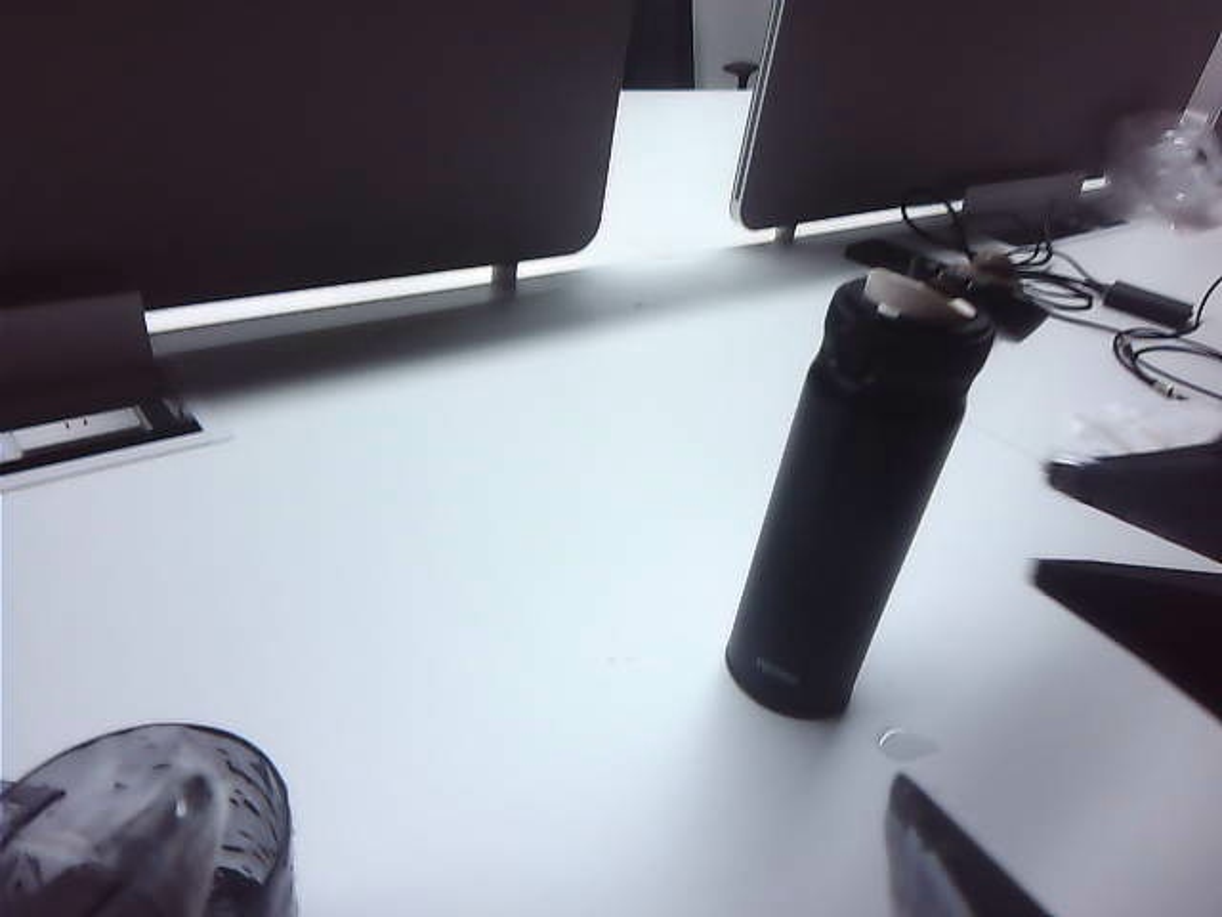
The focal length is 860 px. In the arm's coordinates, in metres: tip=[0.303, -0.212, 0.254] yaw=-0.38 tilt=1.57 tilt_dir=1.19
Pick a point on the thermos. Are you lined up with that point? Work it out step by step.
Thermos: pixel (850, 518)
Going straight down, the gripper lands: below the picture
Gap right in the picture ≈ 0.110 m
Gap up in the picture ≈ 0.243 m
Picture right, in the arm's axes = (cos(yaw), sin(yaw)) = (cos(-0.38), sin(-0.38)) = (0.929, -0.371)
Picture up, in the arm's axes = (-sin(yaw), cos(yaw)) = (0.371, 0.929)
Move = gap right * picture right + gap up * picture up = 0.110 * (0.929, -0.371) + 0.243 * (0.371, 0.929) = (0.192, 0.185) m
Goal = tip + move = (0.303, -0.212) + (0.192, 0.185) = (0.495, -0.027) m
Distance to move = sqrt(0.192^2 + 0.185^2) = 0.267 m
Lined up (within 0.02 m)? 0.267 >= 0.02, so no
